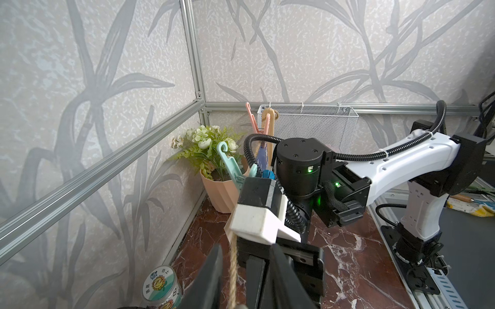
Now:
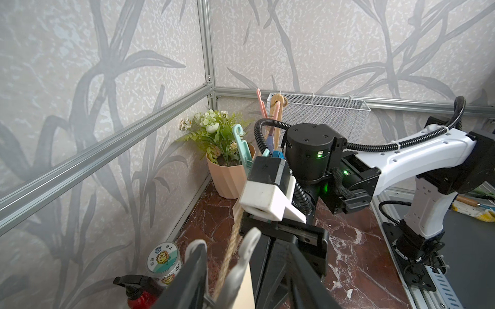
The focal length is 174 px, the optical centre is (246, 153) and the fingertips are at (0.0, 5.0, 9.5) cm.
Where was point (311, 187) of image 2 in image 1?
[304, 201]
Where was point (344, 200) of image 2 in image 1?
[337, 213]
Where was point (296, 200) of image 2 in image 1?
[289, 218]
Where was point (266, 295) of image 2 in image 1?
out of view
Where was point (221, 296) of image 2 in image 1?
out of view
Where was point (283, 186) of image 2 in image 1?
[275, 208]
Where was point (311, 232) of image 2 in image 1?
[306, 251]
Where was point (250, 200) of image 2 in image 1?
[241, 225]
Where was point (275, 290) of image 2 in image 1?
out of view
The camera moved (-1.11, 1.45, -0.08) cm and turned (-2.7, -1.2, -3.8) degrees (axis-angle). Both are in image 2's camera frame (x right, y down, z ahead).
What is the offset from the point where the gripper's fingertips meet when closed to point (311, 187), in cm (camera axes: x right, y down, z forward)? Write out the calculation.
In image 1: (304, 201)
Lens distortion: small
Without the rotation = (304, 201) rotated by (2.7, 1.2, 3.8) degrees = (304, 196)
Shift in y = 196 − 187 = 9 px, too small to triangulate
Depth ≈ 23.8 cm
Right of the camera ≈ 9.0 cm
Down from the camera ≈ 4.3 cm
Offset = (right, down, depth) − fingertips = (9.0, 4.3, 23.8) − (0.0, 5.0, 9.5) = (9.0, -0.7, 14.3) cm
Between the fingers? no
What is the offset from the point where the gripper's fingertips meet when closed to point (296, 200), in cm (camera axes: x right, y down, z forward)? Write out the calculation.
In image 1: (289, 218)
Lens distortion: small, but non-square pixels can throw off triangulation
Depth ≈ 19.3 cm
Right of the camera ≈ 5.6 cm
Down from the camera ≈ 4.9 cm
Offset = (right, down, depth) − fingertips = (5.6, 4.9, 19.3) − (0.0, 5.0, 9.5) = (5.6, -0.1, 9.8) cm
Between the fingers? no
